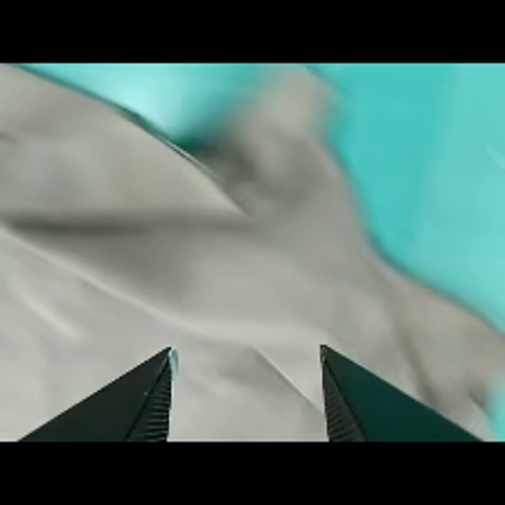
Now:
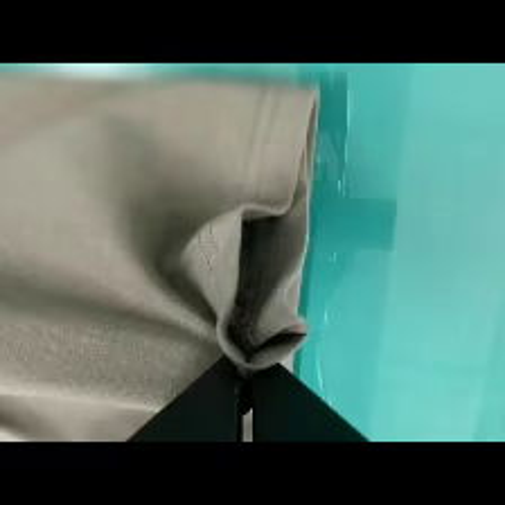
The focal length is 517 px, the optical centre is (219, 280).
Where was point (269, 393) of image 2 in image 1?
on the gripper
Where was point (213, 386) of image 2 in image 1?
on the gripper
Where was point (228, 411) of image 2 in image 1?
on the gripper
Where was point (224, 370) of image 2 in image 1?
on the gripper
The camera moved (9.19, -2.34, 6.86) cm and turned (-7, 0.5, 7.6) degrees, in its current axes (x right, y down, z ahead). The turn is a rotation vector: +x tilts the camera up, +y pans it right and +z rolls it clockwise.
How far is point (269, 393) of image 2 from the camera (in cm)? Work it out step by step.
Match in image 1: it moves with the camera, so can't triangulate
Estimated depth ≈ 13.0 cm
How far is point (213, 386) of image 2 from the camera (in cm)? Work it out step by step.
Match in image 1: it moves with the camera, so can't triangulate
Estimated depth ≈ 13.4 cm
